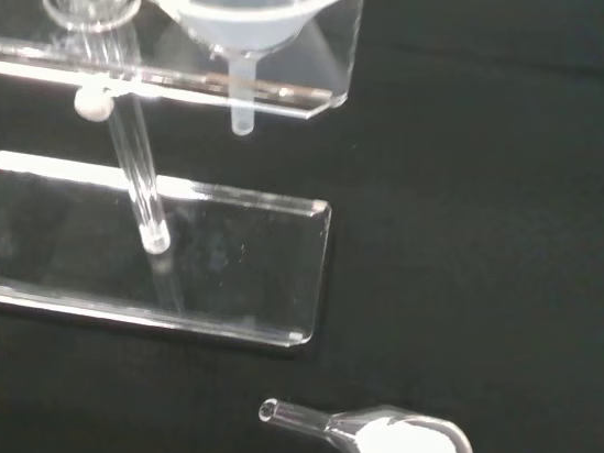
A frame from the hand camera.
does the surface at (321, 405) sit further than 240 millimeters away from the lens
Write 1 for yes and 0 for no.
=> 1
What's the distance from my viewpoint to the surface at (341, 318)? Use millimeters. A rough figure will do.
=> 384 millimeters
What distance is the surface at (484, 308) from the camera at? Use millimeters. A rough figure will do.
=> 393 millimeters
